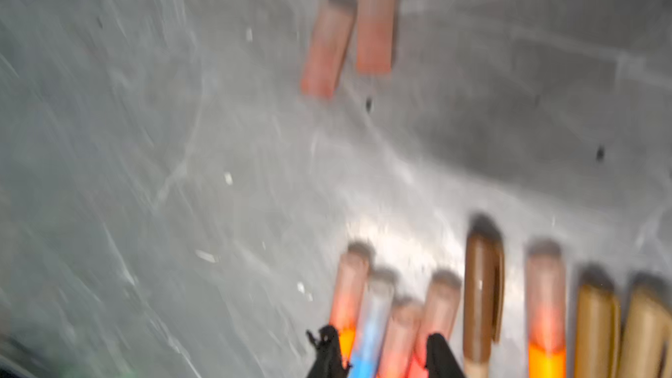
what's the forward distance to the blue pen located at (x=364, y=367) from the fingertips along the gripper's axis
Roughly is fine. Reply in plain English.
Something like 0.05 metres.
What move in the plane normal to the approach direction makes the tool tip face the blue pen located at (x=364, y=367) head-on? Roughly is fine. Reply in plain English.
Move 0.01 metres to the left and 0.08 metres down to align with the blue pen located at (x=364, y=367).
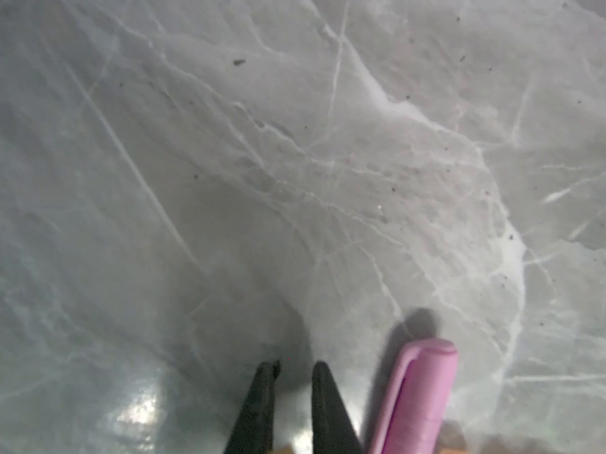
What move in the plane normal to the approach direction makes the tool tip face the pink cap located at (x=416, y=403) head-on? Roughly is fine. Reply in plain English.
Move 0.04 metres to the right and 0.00 metres down to align with the pink cap located at (x=416, y=403).
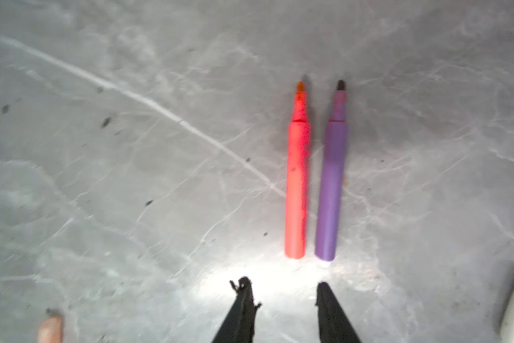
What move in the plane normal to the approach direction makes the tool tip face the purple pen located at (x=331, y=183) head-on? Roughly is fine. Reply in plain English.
Move 0.04 metres to the right and 0.01 metres up to align with the purple pen located at (x=331, y=183).
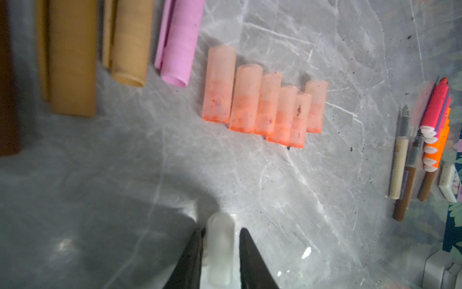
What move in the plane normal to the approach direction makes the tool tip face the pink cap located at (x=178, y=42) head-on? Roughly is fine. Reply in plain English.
Move 0.02 metres to the left and 0.09 metres up to align with the pink cap located at (x=178, y=42).
